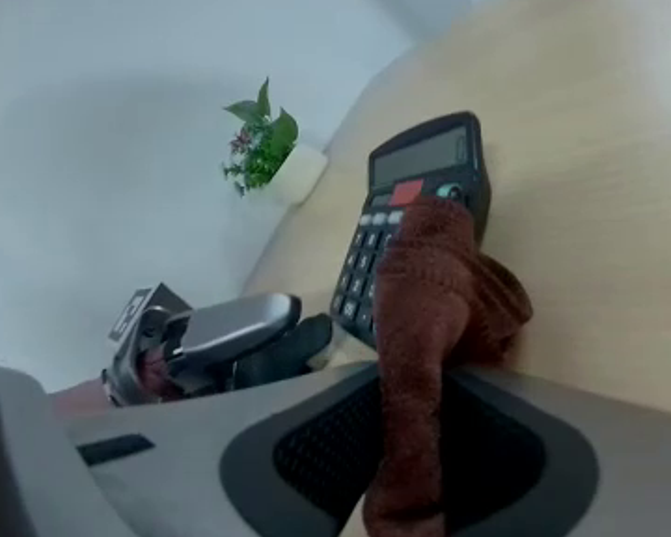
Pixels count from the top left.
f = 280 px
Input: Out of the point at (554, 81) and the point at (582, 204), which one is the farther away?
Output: The point at (554, 81).
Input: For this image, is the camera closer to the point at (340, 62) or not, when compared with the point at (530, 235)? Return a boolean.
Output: False
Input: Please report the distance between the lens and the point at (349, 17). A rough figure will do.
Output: 74 cm.
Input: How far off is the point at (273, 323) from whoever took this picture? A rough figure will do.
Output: 17 cm.
